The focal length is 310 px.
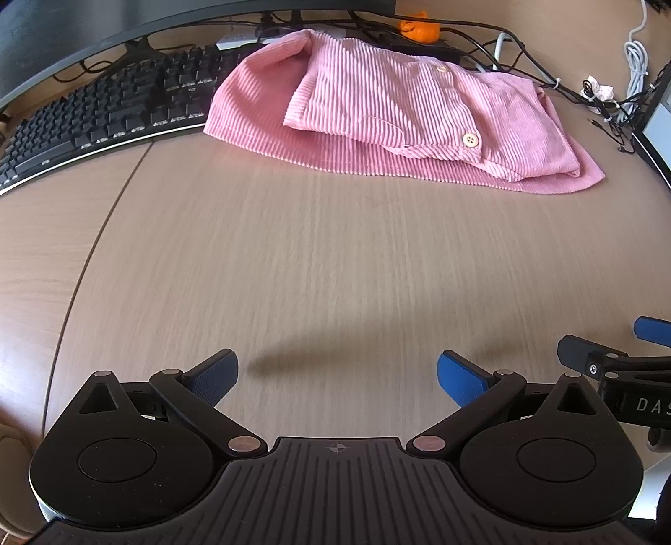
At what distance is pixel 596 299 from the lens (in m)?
0.189

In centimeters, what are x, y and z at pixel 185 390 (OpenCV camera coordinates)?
(-4.4, 3.4, 8.2)

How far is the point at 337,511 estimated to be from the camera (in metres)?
0.042

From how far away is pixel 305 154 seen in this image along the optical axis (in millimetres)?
234

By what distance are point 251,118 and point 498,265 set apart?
0.218 m

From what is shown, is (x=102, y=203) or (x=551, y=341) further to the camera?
(x=102, y=203)

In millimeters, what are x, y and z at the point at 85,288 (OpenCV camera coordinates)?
(-188, 9, 185)

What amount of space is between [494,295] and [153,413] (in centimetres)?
20.0

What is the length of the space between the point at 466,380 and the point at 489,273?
0.375ft

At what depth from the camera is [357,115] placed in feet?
0.726

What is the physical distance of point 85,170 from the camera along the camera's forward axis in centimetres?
24.1

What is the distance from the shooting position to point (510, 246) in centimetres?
20.9

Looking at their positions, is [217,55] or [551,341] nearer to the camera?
[551,341]

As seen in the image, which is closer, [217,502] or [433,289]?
[217,502]

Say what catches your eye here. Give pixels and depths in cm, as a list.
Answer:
- wooden desk (319, 268): 19.6 cm
- black keyboard (97, 118): 23.4 cm

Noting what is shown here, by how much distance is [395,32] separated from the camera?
325 mm

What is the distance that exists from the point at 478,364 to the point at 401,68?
0.255 m

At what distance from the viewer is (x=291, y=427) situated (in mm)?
150
